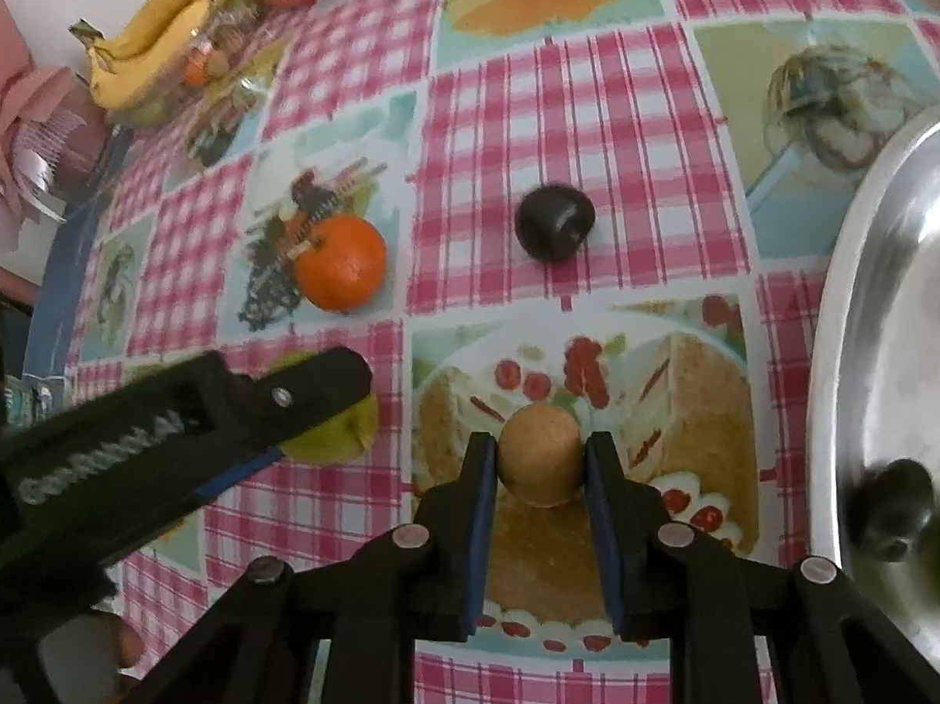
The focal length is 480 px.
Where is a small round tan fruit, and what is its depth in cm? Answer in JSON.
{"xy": [539, 453], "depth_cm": 11.1}
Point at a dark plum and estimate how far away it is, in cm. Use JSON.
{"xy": [555, 221], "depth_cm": 14.5}
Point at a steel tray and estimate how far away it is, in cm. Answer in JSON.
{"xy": [917, 165], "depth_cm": 10.5}
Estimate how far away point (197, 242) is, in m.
0.240
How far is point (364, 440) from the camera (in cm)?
14.4
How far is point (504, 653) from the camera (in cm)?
12.9
